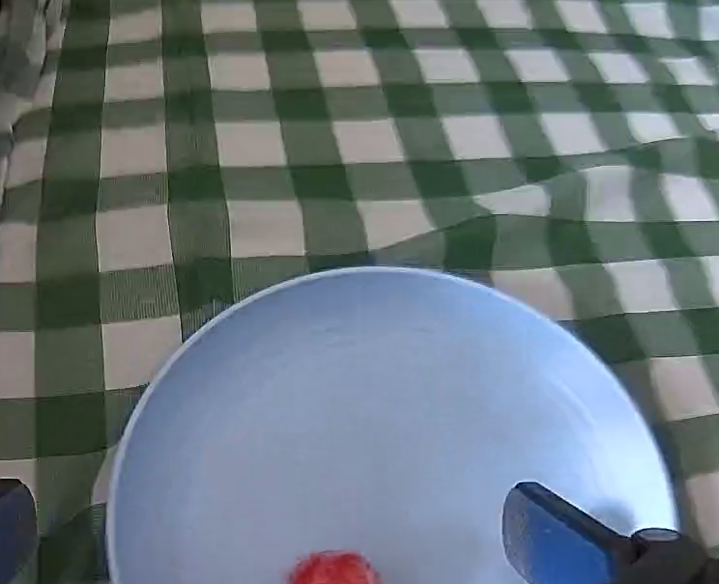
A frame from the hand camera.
In terms of distance to the camera, which is greater: the surface at <229, 131> or the surface at <275, 382>?
Options: the surface at <229, 131> | the surface at <275, 382>
Answer: the surface at <229, 131>
So how far away from us is the surface at <522, 514> in this picture?
Options: 48 cm | 25 cm | 13 cm | 92 cm
Answer: 13 cm
Quick one: depth of the surface at <83, 558>?
Options: 22 cm | 33 cm | 51 cm
Answer: 22 cm
For this image, is the surface at <553, 193> less than 46 cm away from the camera?
Options: Yes | No
Answer: Yes
